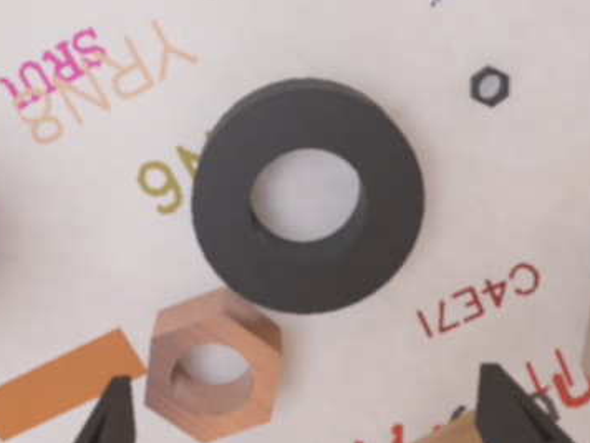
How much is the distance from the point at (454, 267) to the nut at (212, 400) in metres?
Just about 0.084 m.

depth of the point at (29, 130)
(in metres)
0.237 m.

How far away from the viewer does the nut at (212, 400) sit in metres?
Its depth is about 0.253 m.

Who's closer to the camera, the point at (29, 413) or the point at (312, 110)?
Going with the point at (312, 110).

